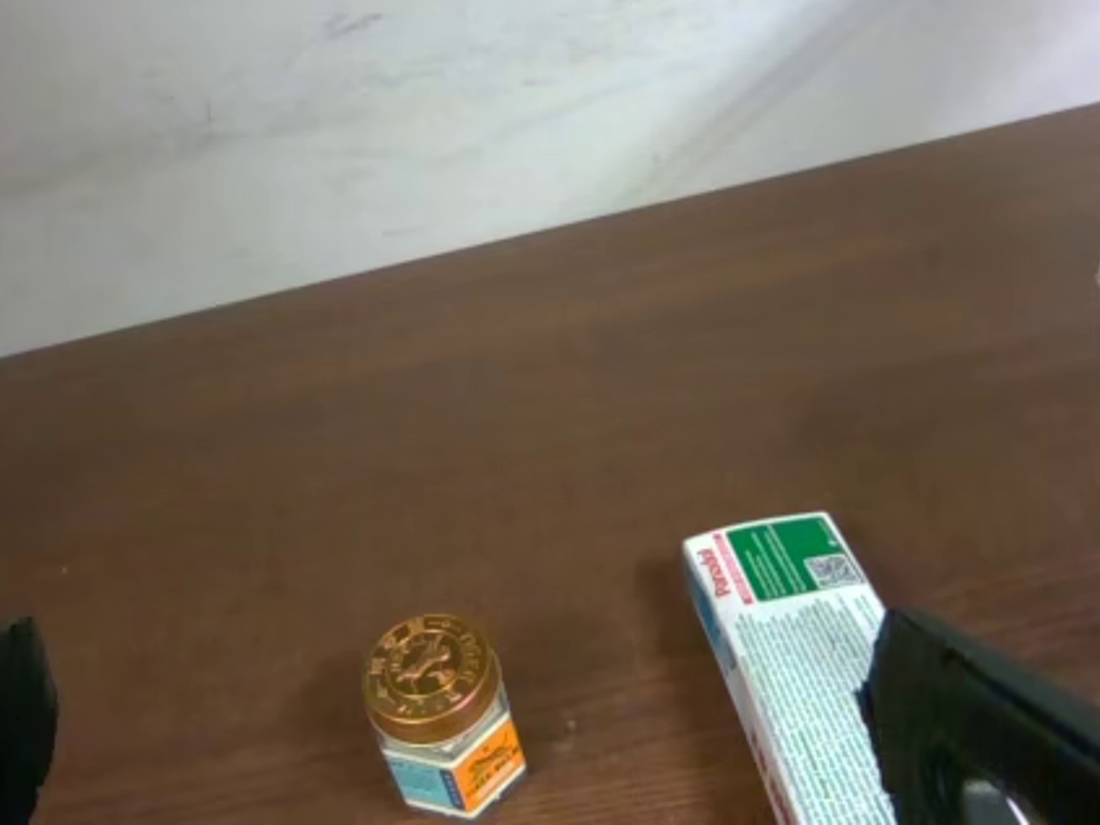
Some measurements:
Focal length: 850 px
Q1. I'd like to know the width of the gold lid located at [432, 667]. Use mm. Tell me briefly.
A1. Measured across, the gold lid located at [432, 667] comes to 40mm.

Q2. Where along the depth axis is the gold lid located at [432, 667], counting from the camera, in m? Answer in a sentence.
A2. Along the camera's viewing axis, the gold lid located at [432, 667] is 0.241m out.

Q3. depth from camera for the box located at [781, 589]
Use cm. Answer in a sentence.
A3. The camera is separated from the box located at [781, 589] by 26.7cm.

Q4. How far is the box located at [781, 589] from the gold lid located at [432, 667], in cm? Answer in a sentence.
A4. Taking depth into account, the box located at [781, 589] and the gold lid located at [432, 667] are 11.3cm apart.

